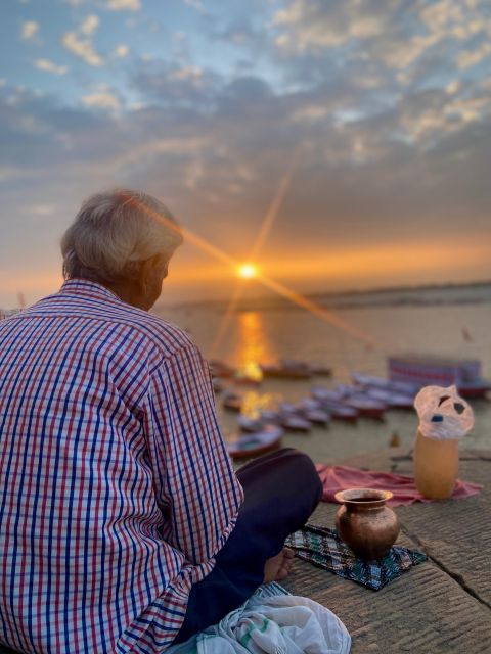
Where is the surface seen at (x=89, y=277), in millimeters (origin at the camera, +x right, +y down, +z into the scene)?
(-477, -152, 1681)

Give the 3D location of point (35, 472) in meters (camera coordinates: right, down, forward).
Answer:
(-0.55, 0.38, 1.45)

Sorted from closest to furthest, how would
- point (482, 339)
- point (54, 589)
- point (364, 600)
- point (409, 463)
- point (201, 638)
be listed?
point (54, 589) → point (201, 638) → point (364, 600) → point (409, 463) → point (482, 339)

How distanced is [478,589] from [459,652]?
0.47 meters

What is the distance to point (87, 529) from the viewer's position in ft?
4.69

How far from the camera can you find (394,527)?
237 centimetres

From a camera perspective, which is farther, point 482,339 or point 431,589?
point 482,339

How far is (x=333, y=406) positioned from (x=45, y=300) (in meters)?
22.0

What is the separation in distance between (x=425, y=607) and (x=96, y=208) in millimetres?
1880

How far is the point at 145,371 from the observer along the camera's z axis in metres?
1.48

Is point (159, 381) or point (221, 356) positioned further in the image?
point (221, 356)

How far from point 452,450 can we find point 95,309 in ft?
7.93

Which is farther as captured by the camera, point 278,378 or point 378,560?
point 278,378

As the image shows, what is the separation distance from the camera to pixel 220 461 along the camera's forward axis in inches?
64.9

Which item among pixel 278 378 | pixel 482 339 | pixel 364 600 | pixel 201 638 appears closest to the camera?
pixel 201 638

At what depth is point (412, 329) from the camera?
63.2 m

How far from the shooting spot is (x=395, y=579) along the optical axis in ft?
7.58

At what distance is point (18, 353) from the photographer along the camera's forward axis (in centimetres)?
155

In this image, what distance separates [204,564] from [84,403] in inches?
26.9

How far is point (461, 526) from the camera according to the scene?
2877 millimetres

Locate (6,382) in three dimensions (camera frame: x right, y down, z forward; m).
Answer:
(-0.66, 0.16, 1.53)

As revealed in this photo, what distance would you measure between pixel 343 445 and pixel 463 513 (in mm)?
16417

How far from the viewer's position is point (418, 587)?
2.25 metres
